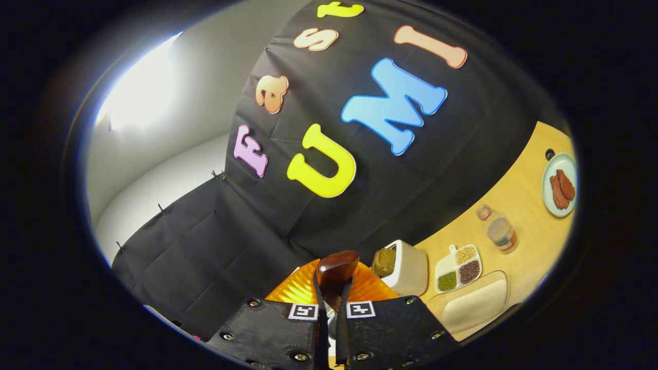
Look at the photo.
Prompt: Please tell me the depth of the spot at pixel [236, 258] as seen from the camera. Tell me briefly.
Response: About 1115 millimeters.

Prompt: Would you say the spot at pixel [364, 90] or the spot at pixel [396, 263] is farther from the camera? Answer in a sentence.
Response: The spot at pixel [364, 90] sits farther back.

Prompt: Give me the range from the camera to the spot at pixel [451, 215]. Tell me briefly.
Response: Looks like 583 millimeters.

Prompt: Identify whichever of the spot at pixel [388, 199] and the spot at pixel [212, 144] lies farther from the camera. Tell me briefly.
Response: Probably the spot at pixel [212, 144].

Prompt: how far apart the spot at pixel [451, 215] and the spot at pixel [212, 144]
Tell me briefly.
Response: roughly 2707 millimeters

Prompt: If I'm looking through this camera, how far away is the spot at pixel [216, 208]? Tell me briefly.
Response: Close to 1055 millimeters.

